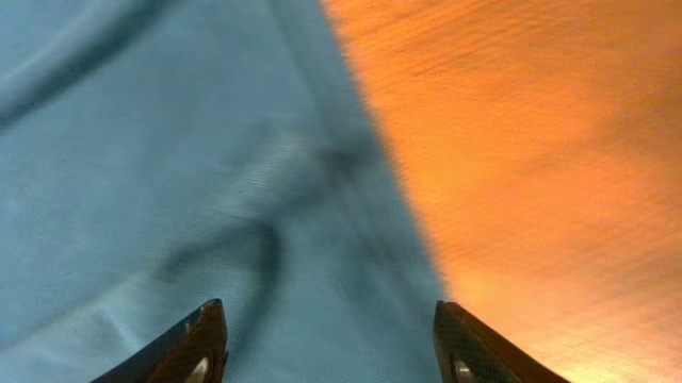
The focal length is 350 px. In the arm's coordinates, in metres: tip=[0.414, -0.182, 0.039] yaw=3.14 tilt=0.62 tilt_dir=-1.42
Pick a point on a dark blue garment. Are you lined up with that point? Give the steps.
Dark blue garment: at (197, 187)
Where the gripper would land, going straight down: (350, 296)
Error right in the image ≈ -0.070 m
Error up in the image ≈ 0.046 m
Image right, in the arm's axes = (cos(yaw), sin(yaw)) = (cos(3.14), sin(3.14)) = (-1.000, 0.002)
Image up, in the arm's axes = (-sin(yaw), cos(yaw)) = (-0.002, -1.000)
Move = error right × image right + error up × image up = -0.070 × (-1.000, 0.002) + 0.046 × (-0.002, -1.000) = (0.070, -0.046) m
Goal = tip + move = (0.414, -0.182) + (0.070, -0.046) = (0.484, -0.228) m
Length of the move = √(0.070² + (-0.046)²) = 0.084 m
Lined up (within 0.02 m)? 0.084 ≥ 0.02, so no
